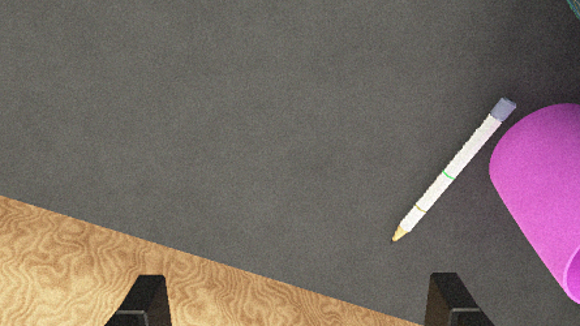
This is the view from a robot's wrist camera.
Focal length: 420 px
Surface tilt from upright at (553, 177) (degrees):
3
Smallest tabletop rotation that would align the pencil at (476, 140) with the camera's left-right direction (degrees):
64
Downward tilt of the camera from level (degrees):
57
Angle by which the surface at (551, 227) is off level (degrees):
89
